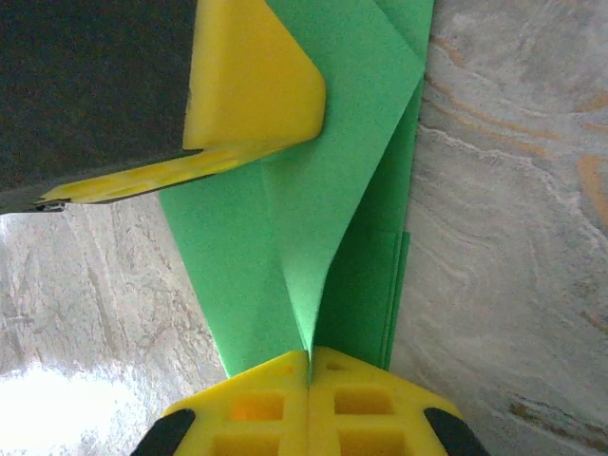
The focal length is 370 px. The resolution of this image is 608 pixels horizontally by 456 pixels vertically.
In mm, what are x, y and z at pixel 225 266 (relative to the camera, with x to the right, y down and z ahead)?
(-26, 12, 120)

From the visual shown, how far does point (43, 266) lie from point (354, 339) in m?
0.184

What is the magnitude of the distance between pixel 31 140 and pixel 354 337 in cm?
7.6

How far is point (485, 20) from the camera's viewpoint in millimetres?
84

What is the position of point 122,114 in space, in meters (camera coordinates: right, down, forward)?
(-0.030, -0.019, 0.060)

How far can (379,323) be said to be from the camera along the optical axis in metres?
0.089

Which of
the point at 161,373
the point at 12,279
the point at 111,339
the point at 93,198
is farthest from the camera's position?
the point at 12,279

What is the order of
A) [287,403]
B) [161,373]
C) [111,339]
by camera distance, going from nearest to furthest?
[287,403] → [161,373] → [111,339]

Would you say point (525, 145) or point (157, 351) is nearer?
point (525, 145)

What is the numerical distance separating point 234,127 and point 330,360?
0.177 ft

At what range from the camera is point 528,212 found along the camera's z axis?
75 millimetres

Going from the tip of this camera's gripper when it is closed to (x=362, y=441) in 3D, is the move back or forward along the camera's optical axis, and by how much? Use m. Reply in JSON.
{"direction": "back", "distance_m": 0.034}

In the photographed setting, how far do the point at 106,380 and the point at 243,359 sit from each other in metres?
0.078

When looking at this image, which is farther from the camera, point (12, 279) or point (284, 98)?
point (12, 279)

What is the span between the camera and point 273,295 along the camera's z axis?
0.109 meters

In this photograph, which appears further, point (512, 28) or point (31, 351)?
point (31, 351)

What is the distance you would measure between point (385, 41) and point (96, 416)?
0.174 metres

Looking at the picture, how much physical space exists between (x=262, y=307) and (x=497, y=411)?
0.064 metres

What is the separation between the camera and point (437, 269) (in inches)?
3.29

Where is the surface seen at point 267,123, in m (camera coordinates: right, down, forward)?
(-0.008, -0.021, 0.074)

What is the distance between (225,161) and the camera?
8.9cm

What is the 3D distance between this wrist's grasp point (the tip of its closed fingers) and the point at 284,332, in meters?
0.015

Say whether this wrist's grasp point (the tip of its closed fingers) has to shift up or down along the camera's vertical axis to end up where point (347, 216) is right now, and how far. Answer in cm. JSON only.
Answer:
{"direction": "up", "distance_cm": 3.8}

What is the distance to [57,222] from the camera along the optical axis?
0.192m

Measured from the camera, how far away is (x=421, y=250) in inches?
3.39

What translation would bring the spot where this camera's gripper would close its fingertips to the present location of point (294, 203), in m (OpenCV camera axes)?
(-0.004, -0.042, 0.006)

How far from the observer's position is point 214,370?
0.118 m
